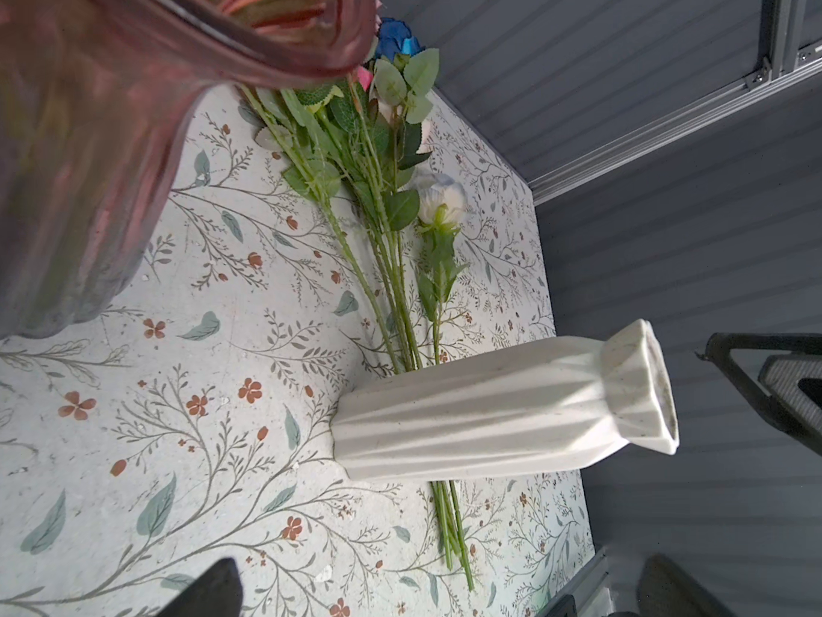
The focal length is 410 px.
which way does the white vase move in the image to get to the leaf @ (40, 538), up or down?

down

Right or left — which way should the gripper go to line up with the white vase?

right

Which way along the image's horizontal axis does the leaf need to go to meet the white vase? Reply with left or right.

right

